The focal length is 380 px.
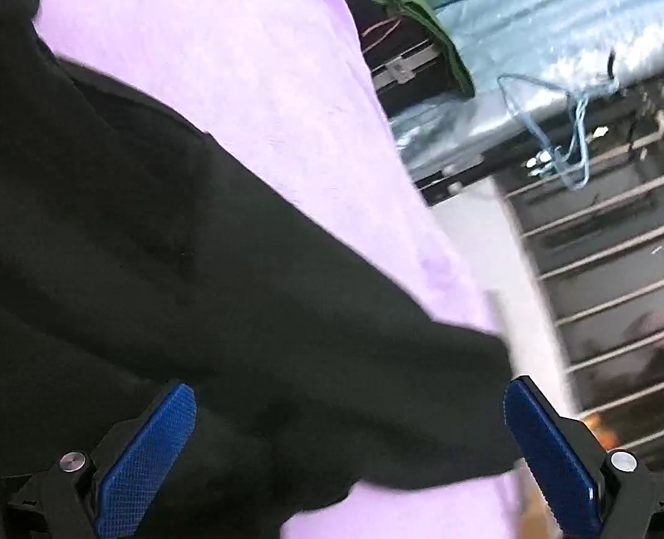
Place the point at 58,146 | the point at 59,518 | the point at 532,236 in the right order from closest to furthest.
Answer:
the point at 59,518
the point at 58,146
the point at 532,236

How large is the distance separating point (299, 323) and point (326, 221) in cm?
13.0

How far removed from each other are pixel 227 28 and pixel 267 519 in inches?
18.27

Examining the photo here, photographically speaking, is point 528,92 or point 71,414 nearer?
point 71,414

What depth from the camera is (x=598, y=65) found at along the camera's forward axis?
672mm

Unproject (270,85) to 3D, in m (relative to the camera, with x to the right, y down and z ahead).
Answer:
(-0.067, -0.198, 0.371)

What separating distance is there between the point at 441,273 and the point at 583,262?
68.4 centimetres

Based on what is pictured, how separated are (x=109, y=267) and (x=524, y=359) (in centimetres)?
90.9

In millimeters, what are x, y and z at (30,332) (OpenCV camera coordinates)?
(-130, 25, 123)

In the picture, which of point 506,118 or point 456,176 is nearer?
point 456,176

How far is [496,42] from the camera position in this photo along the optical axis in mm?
833

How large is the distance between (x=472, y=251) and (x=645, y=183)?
0.567m

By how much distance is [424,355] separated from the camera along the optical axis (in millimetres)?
310

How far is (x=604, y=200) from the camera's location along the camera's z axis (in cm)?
85.0

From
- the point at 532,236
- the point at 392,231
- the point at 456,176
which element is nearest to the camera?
the point at 392,231

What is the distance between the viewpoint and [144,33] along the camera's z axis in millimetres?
268

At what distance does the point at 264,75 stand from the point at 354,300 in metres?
0.268

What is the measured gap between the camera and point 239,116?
32.0cm

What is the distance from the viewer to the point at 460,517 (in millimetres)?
304

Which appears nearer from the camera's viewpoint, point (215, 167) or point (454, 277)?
point (215, 167)

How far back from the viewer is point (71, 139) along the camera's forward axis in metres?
0.160

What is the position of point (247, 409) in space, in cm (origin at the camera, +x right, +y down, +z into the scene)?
(-4.6, 7.6, 19.4)

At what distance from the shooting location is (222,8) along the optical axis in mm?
370
